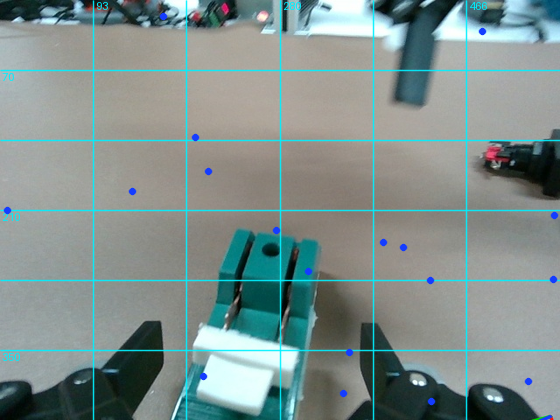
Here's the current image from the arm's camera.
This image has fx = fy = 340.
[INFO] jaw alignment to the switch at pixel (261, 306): right 0.1 centimetres and up 2.3 centimetres
